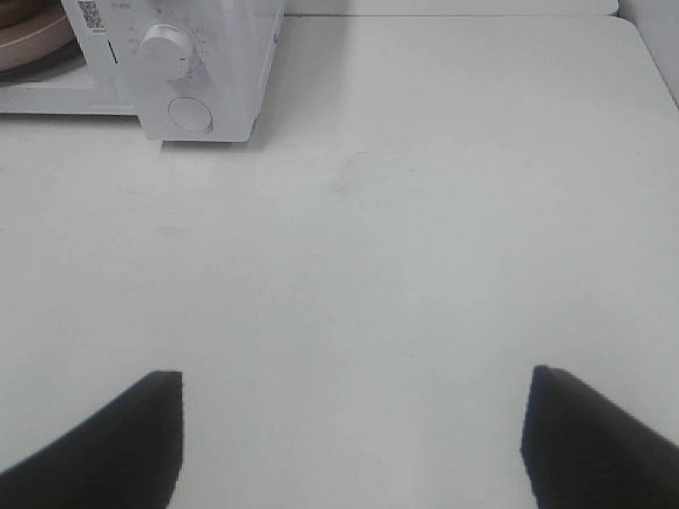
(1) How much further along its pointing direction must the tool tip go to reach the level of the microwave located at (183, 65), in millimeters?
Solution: About 372 mm
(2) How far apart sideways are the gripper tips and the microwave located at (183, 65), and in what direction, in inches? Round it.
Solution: Left 5 in
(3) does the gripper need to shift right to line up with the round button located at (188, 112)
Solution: No
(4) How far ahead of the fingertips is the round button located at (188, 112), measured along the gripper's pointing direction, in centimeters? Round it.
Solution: About 41 cm
